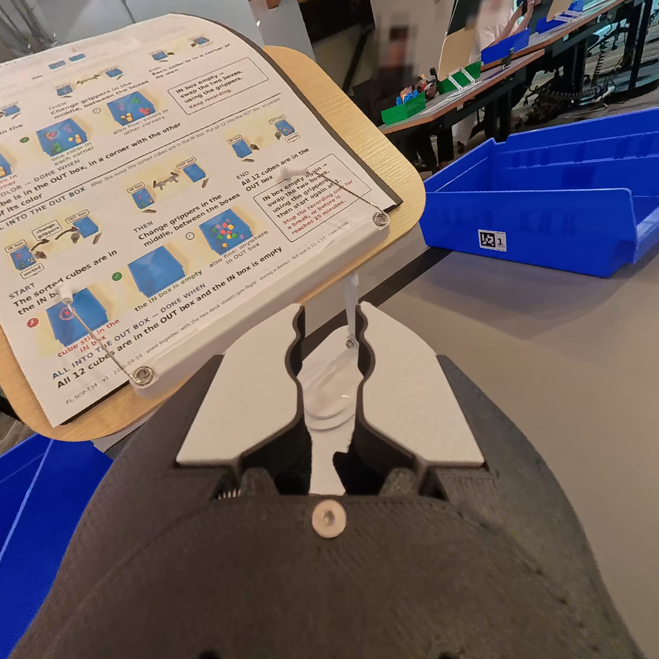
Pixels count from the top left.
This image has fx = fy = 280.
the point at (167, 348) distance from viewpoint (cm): 17
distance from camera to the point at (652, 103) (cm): 231
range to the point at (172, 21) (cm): 32
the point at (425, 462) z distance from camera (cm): 6
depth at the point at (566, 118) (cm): 279
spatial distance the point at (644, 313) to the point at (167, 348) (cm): 40
